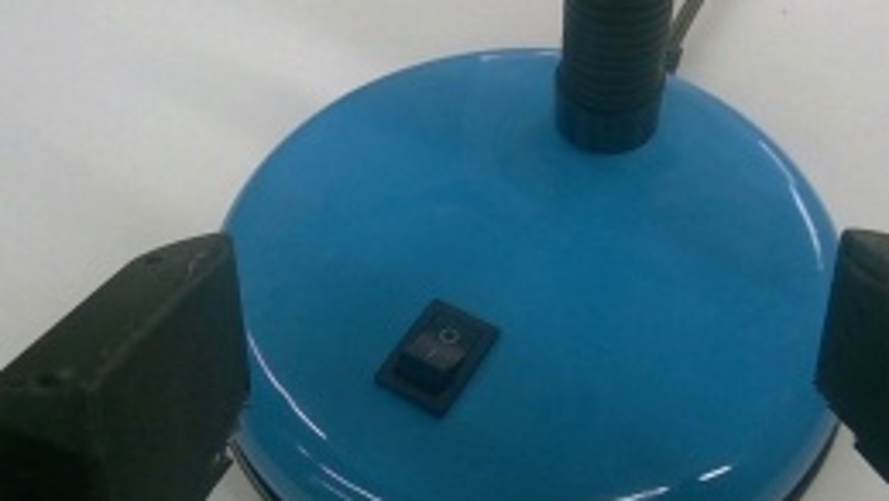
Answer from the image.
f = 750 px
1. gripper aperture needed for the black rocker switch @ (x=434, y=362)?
0.5 in
